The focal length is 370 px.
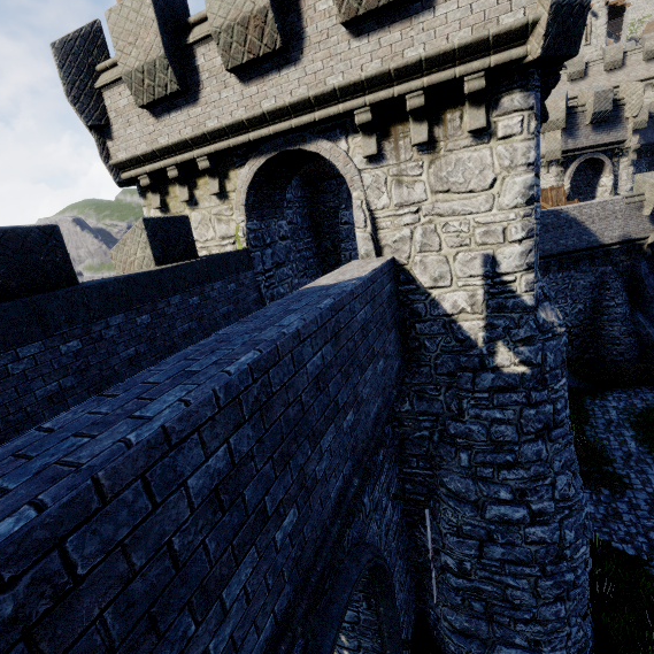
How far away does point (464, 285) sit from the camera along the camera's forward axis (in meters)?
7.93

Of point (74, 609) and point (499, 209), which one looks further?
point (499, 209)

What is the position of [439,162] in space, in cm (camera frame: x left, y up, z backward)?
(-220, 322, -739)

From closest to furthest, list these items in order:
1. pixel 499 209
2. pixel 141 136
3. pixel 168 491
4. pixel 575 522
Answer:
pixel 168 491
pixel 499 209
pixel 575 522
pixel 141 136

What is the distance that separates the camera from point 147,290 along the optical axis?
21.0 ft

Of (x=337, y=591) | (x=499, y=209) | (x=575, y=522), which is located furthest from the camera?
(x=575, y=522)

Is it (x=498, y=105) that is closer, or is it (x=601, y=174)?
(x=498, y=105)

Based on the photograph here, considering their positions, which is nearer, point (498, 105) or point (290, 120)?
point (498, 105)

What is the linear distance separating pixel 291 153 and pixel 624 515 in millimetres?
16800

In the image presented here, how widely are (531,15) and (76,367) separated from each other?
8659 millimetres

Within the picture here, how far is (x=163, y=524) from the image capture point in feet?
6.97

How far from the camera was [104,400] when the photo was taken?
2.61m

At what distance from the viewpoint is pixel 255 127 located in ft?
26.5

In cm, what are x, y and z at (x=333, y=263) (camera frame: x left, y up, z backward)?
(-29, 294, -1733)

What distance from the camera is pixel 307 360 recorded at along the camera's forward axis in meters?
3.99

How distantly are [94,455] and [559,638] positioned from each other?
12.1m

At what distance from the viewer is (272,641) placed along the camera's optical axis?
10.3ft

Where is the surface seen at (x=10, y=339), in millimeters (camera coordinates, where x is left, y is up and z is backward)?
(3974, -163, -4467)

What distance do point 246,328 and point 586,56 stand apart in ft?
210

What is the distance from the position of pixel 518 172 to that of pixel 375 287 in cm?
345

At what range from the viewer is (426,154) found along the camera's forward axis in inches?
292

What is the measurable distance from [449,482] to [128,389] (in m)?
8.49

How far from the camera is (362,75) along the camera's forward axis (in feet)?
22.7
